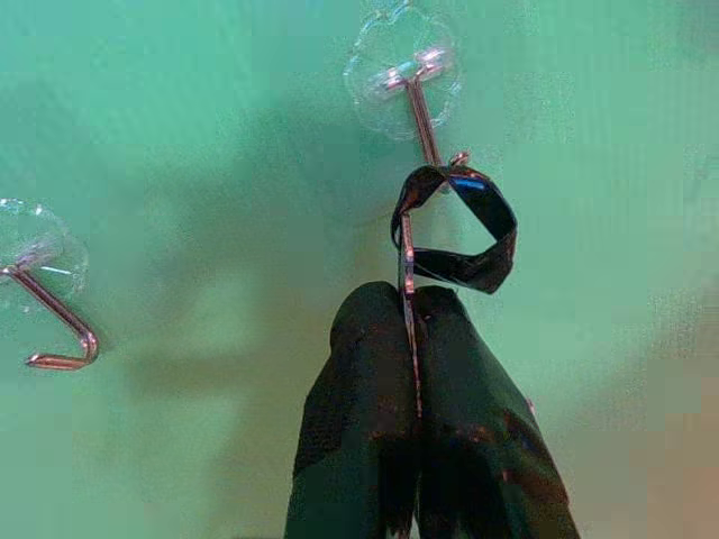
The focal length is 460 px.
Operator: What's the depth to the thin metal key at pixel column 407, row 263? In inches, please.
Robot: around 4.2 inches
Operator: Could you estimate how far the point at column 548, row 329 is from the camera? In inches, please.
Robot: around 5.8 inches
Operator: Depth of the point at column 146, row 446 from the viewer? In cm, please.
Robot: around 13.6 centimeters
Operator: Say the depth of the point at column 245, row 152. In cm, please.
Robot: around 10.2 centimeters
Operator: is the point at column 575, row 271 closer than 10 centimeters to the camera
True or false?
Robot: false
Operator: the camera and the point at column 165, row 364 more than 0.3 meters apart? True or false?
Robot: false
